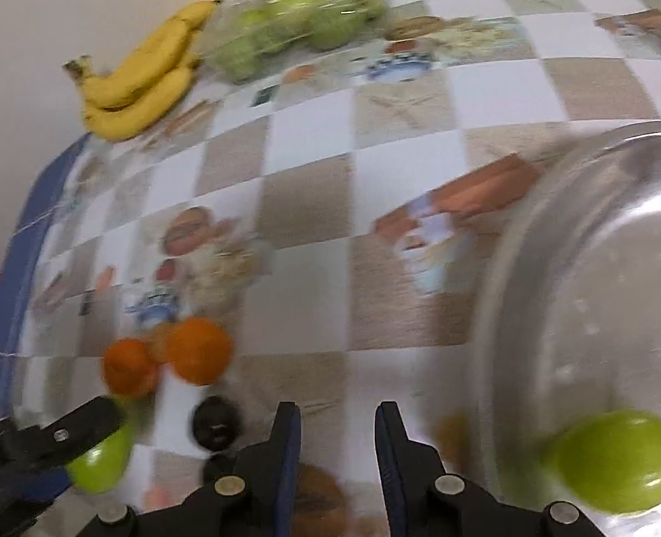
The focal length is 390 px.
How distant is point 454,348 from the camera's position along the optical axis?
15.7cm

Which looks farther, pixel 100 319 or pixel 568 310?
pixel 100 319

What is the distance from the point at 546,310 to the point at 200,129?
1.014 ft

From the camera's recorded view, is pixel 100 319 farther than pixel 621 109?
Yes

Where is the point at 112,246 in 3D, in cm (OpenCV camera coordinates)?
(-20.0, -2.5, 31.3)

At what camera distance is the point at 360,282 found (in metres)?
0.19

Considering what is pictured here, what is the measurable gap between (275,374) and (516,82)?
0.734 feet

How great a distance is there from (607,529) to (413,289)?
0.14 metres

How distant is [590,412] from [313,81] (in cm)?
28.1

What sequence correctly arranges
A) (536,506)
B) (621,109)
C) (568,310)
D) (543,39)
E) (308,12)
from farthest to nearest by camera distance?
(308,12)
(543,39)
(621,109)
(568,310)
(536,506)

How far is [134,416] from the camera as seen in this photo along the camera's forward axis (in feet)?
0.73

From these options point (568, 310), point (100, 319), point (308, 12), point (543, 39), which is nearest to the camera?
point (568, 310)

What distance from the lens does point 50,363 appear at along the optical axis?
303 mm

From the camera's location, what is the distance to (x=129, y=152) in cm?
38.3

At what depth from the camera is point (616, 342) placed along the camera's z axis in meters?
0.12

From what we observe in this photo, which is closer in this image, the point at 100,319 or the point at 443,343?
the point at 443,343

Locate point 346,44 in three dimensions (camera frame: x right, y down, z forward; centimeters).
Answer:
(1.3, -19.1, 28.6)

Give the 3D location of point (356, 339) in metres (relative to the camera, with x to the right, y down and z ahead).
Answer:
(0.012, 0.033, 0.179)

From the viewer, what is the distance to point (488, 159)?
18.6cm

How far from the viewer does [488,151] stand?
0.19m

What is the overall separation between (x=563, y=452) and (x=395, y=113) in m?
0.20

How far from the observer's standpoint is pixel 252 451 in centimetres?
8.6
